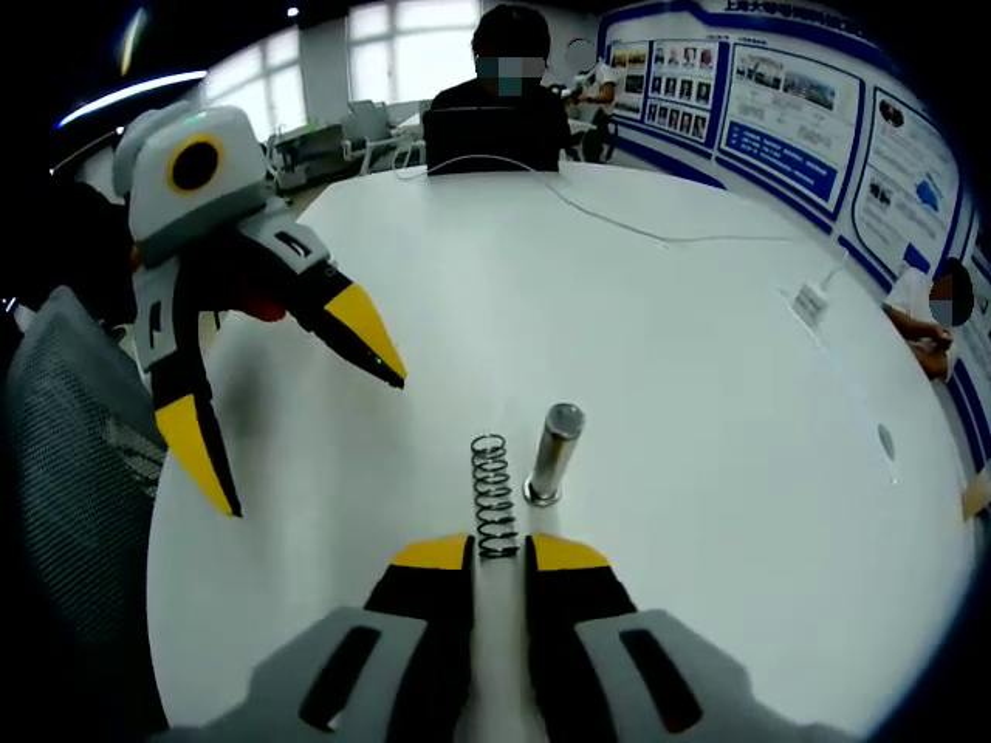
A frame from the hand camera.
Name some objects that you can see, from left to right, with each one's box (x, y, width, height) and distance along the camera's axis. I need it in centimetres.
1. gray office chair: [344, 101, 63, 74], 150.7 cm
2. gray office chair: [393, 99, 39, 70], 156.7 cm
3. black laptop: [423, 107, 138, 68], 41.7 cm
4. metal coil spring: [471, 433, 48, 126], 12.4 cm
5. silver metal pin: [523, 402, 62, 106], 9.0 cm

